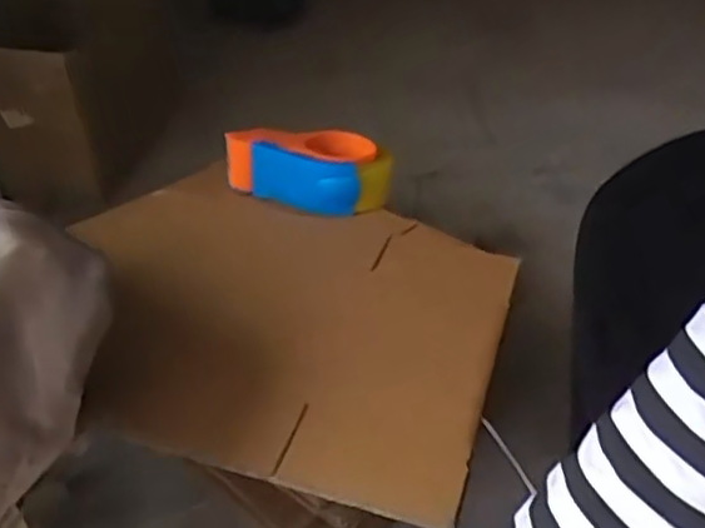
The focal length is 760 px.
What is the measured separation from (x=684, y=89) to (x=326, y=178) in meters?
1.057

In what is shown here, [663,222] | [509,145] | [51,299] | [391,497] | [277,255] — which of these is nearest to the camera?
[663,222]

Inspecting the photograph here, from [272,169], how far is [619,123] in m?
0.917

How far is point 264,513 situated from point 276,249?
0.240m

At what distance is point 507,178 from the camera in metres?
1.307

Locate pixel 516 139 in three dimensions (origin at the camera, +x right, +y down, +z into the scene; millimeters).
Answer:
(282, -214, 1314)

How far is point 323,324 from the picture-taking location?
659 mm

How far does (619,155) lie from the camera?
4.676 feet

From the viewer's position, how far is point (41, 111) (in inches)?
42.69

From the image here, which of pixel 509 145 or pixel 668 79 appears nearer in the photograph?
pixel 509 145

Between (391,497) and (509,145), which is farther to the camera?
(509,145)

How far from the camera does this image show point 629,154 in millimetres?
1439

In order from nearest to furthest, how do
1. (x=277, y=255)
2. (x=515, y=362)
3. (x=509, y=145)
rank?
1. (x=277, y=255)
2. (x=515, y=362)
3. (x=509, y=145)

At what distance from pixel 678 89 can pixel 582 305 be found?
49.52 inches

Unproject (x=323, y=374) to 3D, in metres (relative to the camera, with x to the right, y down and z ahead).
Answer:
(-0.023, 0.089, 0.614)

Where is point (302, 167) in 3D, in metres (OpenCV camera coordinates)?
(-0.050, -0.096, 0.759)

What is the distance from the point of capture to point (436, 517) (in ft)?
1.645

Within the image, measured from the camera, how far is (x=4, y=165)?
1141 mm

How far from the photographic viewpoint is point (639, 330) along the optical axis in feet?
1.438

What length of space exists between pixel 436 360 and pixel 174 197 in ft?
1.024

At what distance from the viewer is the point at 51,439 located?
412 millimetres

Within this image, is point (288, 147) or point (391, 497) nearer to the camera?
point (391, 497)

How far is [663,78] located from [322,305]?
43.96 inches
